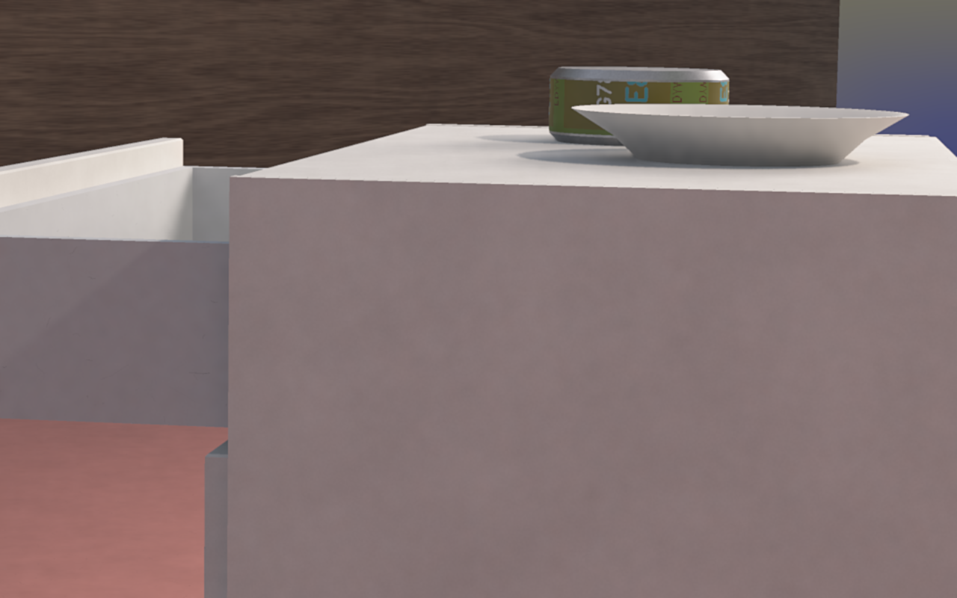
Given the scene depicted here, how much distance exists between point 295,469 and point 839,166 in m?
0.274

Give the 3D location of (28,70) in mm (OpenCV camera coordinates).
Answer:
(-859, -436, 4679)

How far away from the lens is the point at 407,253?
866mm

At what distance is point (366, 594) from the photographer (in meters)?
0.882

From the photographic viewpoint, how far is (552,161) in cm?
100.9

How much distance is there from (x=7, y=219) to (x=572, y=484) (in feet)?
0.952

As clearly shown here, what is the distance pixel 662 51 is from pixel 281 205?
17.270 feet

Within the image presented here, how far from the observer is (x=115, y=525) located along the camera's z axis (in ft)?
8.276

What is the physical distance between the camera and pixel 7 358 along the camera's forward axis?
0.905 metres

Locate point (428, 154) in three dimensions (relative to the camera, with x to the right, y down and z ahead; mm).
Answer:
(-21, -61, 1042)

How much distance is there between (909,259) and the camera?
843mm

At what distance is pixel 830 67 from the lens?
6608 millimetres

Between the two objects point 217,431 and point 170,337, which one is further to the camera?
point 217,431

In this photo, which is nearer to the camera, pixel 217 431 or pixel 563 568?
pixel 563 568

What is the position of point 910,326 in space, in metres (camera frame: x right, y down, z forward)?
(0.149, 0.009, 0.845)

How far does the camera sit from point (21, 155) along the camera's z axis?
4.685m

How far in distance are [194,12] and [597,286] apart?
13.758 feet

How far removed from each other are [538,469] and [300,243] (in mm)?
117

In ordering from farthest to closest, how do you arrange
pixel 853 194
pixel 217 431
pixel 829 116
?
1. pixel 217 431
2. pixel 829 116
3. pixel 853 194

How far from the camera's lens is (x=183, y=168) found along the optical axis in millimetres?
1306

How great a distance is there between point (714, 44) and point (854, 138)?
17.313 feet

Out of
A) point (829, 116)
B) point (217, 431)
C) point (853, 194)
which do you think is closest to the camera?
point (853, 194)
